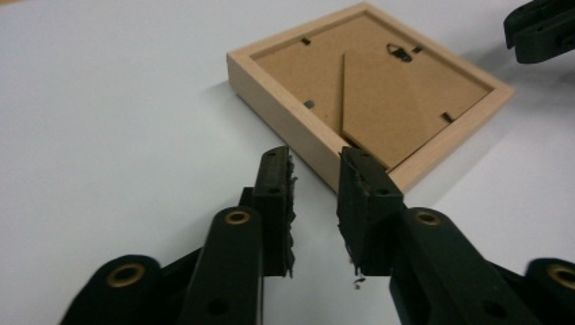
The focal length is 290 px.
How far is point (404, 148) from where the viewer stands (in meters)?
0.136

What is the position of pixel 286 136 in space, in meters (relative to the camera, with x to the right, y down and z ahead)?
(0.000, -0.014, 0.162)

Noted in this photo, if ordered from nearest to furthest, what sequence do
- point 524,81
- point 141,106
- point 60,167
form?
1. point 60,167
2. point 141,106
3. point 524,81

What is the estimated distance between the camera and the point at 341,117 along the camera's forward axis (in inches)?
5.90

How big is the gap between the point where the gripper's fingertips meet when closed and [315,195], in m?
0.042

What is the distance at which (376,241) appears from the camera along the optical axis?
0.078 metres

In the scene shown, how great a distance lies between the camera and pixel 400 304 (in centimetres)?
7.2

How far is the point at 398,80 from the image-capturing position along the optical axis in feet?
0.543

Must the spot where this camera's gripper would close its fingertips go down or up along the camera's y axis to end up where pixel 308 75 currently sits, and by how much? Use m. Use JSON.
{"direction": "up", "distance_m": 0.056}

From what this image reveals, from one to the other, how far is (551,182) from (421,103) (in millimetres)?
94

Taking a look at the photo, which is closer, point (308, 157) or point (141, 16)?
point (308, 157)

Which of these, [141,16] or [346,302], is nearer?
[346,302]

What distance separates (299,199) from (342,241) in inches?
1.17

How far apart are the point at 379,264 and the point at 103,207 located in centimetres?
12.9

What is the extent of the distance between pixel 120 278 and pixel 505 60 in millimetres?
303

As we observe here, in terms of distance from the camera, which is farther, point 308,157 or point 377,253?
point 308,157

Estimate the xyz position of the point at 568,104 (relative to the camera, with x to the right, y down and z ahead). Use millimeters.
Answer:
(208, -42, 214)

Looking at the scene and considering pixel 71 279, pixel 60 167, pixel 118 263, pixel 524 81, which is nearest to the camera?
pixel 118 263

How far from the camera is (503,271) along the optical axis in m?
0.065

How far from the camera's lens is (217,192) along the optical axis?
0.493 ft

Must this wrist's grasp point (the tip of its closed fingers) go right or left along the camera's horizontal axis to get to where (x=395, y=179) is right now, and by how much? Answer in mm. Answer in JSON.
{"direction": "right", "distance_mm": 33}

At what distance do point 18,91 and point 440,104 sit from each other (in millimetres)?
251

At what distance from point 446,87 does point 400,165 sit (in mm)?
72

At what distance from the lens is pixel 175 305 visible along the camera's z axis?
0.208 ft

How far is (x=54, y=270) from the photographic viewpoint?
0.123 metres

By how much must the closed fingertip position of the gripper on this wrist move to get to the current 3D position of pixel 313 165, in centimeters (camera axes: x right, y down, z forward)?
(0.4, -0.5, 4.2)

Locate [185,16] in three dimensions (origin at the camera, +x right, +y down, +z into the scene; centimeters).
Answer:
(-8.3, -12.0, 24.1)
